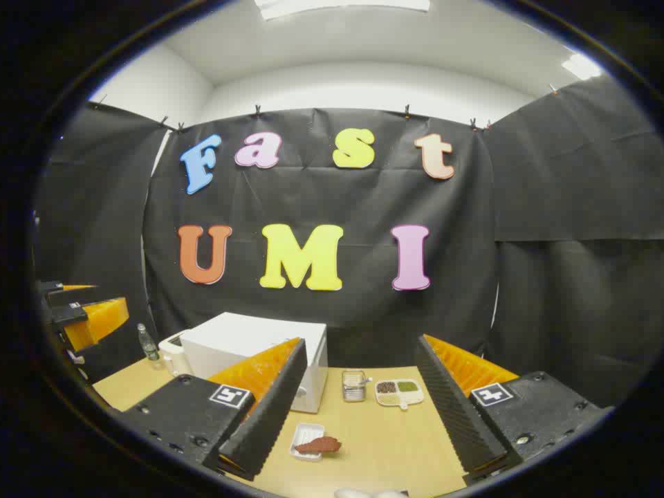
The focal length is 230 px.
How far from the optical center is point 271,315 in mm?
921

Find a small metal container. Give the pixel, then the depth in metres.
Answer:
[355,384], 0.595 metres

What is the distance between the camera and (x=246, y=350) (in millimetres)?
504

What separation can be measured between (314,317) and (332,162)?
788 mm

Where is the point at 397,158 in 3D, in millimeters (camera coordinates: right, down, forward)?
(298, -490, 935)

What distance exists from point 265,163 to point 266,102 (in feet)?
1.708

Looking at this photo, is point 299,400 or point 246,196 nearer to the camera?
point 299,400

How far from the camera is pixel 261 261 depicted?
94.0cm

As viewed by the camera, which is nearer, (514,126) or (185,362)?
(185,362)

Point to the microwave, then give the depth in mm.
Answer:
[252,348], 519 mm

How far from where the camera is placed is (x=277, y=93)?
38.81 inches

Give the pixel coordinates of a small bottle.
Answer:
[146, 343]

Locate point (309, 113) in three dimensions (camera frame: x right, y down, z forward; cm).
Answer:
(-13.9, -81.4, 96.5)

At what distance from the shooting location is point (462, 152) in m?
0.905

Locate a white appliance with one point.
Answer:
(171,354)

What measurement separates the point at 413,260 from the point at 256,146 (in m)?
0.954

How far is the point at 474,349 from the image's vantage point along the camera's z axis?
33.42 inches

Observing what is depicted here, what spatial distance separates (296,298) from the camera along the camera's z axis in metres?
0.923

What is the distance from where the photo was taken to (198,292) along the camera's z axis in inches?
34.99

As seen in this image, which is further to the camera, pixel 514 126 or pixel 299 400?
pixel 514 126

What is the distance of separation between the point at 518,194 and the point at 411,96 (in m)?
0.893
